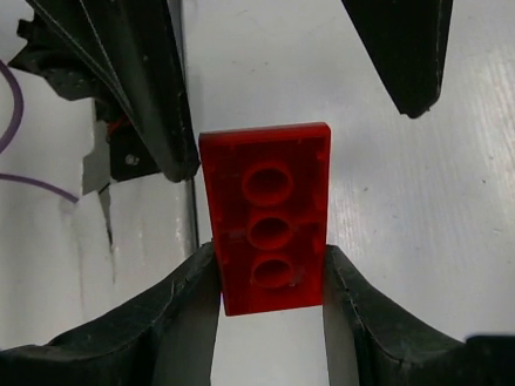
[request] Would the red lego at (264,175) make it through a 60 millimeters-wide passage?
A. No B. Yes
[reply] B
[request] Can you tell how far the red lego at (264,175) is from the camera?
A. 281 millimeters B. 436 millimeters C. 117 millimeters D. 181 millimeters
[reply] C
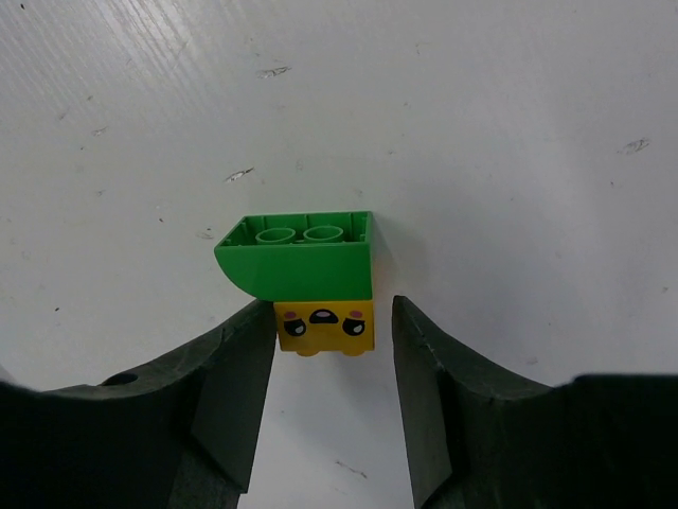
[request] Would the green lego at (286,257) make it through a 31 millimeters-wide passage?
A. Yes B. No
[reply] B
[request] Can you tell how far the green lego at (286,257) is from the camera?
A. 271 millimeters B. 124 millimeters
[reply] B
